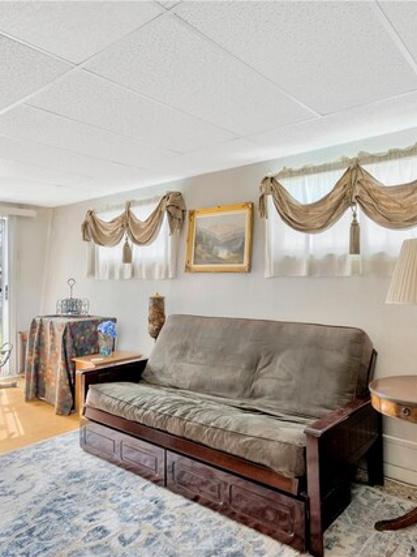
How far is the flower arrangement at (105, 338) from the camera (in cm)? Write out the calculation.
Edges: (106, 320), (107, 356)
Actual span ~ 36.3 cm
Span in pixels = sqrt((107 - 106)**2 + (356 - 320)**2) = 36 px
Focal length ~ 400 px
Depth = focal length * actual span / span in pixels = 400 * 36.3 / 36 = 403.3 cm
